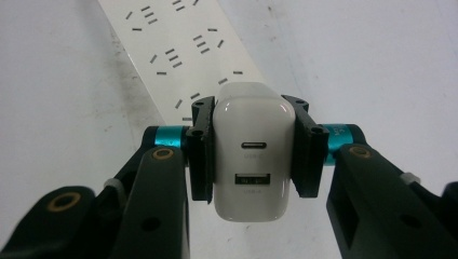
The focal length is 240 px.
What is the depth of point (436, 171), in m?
0.223
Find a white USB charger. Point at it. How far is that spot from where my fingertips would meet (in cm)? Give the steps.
Where the fingertips would meet: at (247, 147), depth: about 11.2 cm
White USB charger: at (251, 157), depth: about 9.2 cm
Ahead = object depth - fingertip depth = 9.2 - 11.2 = -2.0 cm
Right of the fingertips: about 0.0 cm
Down from the fingertips: about 0.2 cm
Distance = sqrt(ahead^2 + right^2 + down^2) = sqrt((-2.0)^2 + 0.0^2 + 0.2^2) = 2.0 cm
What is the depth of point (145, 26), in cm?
19.0
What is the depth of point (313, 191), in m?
0.089
